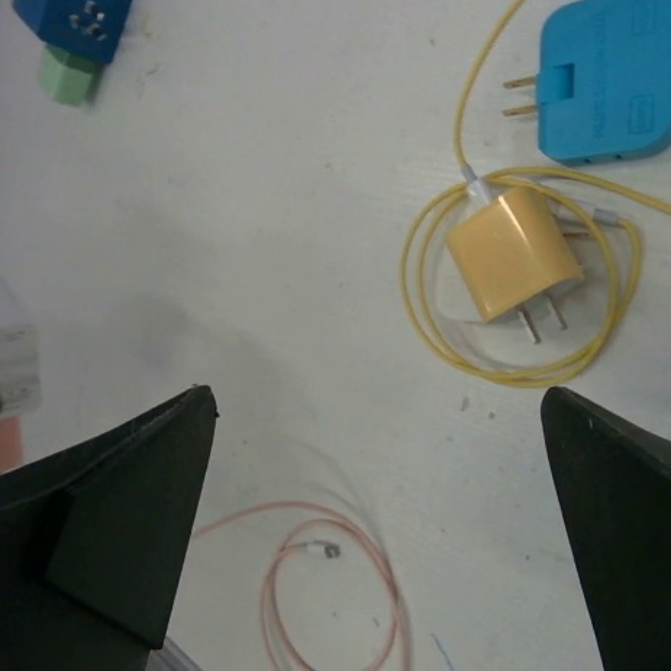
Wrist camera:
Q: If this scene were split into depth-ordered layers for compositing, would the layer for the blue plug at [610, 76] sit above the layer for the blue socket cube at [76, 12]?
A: Yes.
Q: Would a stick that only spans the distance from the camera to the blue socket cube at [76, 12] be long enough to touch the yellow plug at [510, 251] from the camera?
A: Yes.
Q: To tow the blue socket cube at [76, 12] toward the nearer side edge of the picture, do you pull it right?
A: No.
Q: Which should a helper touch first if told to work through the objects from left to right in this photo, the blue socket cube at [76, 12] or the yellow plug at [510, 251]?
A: The blue socket cube.
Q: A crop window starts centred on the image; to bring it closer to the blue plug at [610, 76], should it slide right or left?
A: Right.
